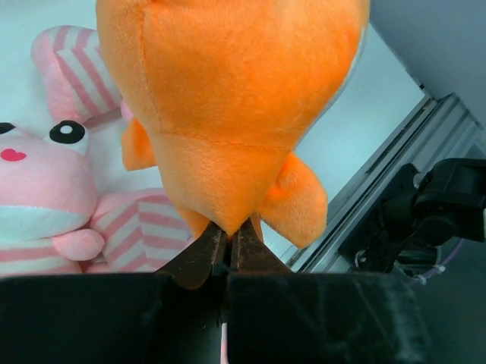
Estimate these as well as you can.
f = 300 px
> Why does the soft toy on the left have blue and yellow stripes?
Its stripes are actually pink and white, not blue and yellow.
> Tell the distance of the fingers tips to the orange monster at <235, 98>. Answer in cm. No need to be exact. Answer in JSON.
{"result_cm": 7}
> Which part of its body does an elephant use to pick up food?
Its trunk
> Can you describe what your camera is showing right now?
My black gripper is at an orange plush item above a pale surface, with a pink and white striped soft toy lying to the left and dark equipment beside a metal edge on the right.
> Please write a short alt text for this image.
Soft toys on a pale surface, seen from just above a robot gripper.
